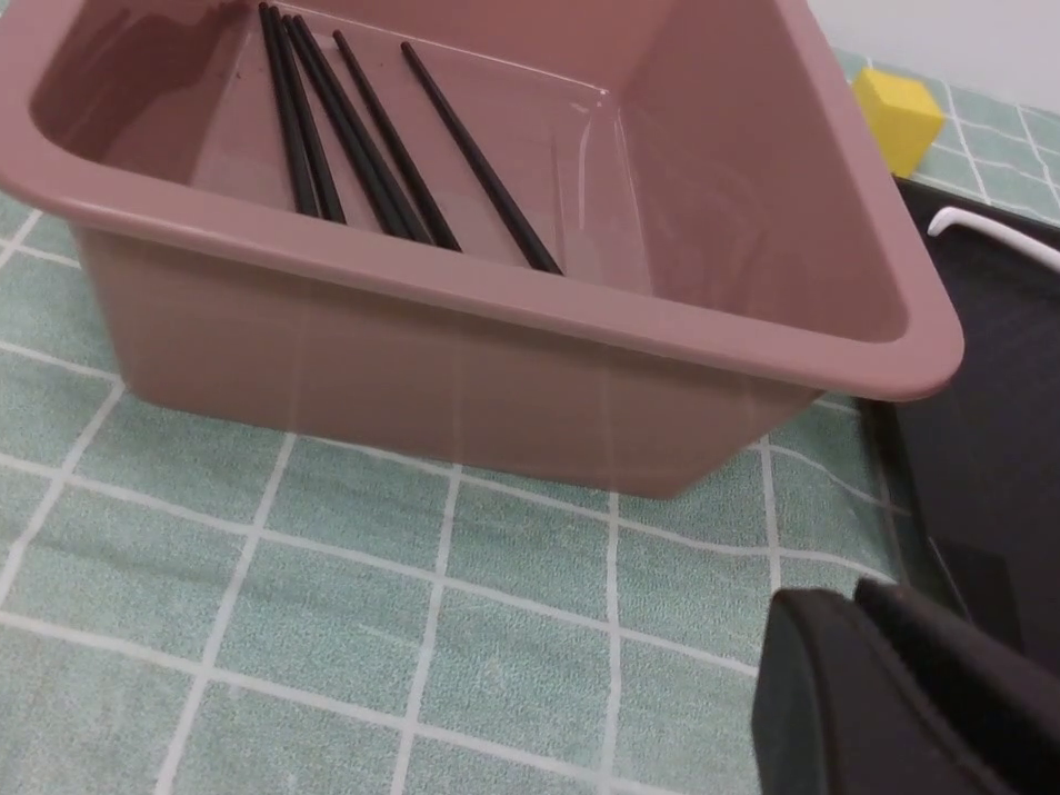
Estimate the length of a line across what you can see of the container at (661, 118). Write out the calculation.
Physical span ≈ 20.0 cm
Opposite edges: (79, 248), (922, 248)
Span in pixels = 922 - 79 = 843 px
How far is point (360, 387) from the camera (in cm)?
24.4
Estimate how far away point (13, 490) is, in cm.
23.6
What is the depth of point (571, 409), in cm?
24.5
